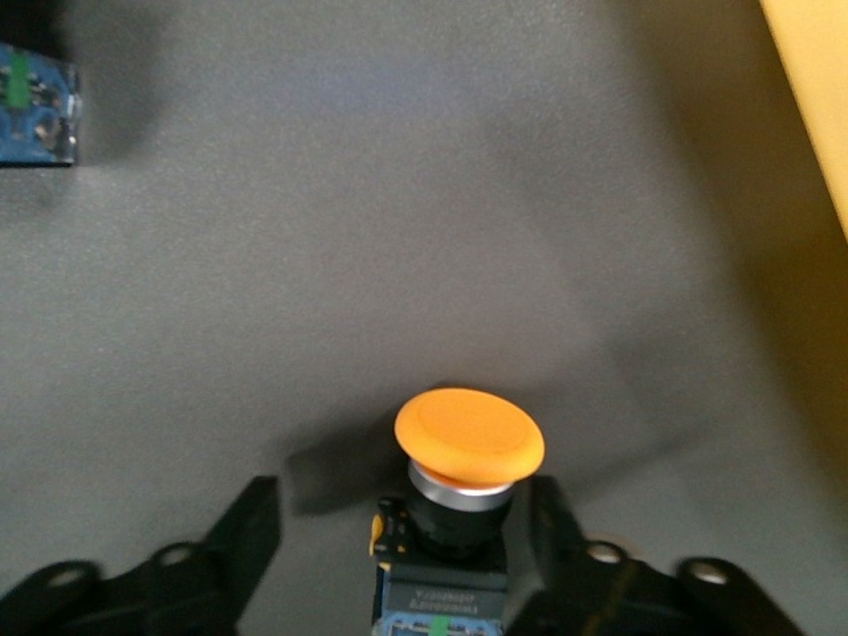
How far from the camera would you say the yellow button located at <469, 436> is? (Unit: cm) 13
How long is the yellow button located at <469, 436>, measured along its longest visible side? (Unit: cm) 4
